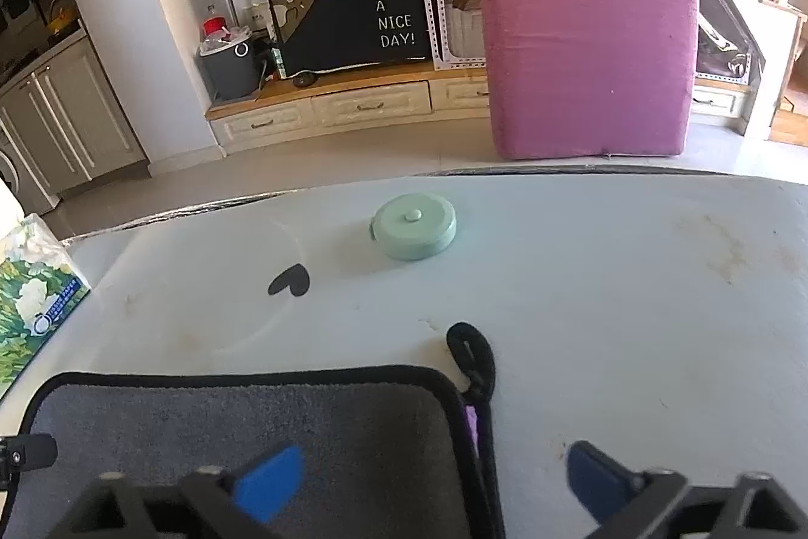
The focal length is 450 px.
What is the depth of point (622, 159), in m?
1.478
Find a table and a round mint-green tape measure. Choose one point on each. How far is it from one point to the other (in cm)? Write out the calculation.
Table: pixel (671, 338), depth ~ 21.1 cm
Round mint-green tape measure: pixel (415, 229), depth ~ 25.7 cm
Offset across the image ~ 14.7 cm
Depth offset = 25.7 - 21.1 = 4.6 cm
Straight-line distance = sqrt(offset across the image**2 + depth offset**2) = sqrt(14.7**2 + 4.6**2) = 15.4 cm
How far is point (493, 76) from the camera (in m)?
1.314
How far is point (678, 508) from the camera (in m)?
0.071
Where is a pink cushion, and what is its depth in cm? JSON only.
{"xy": [592, 52], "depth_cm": 118.9}
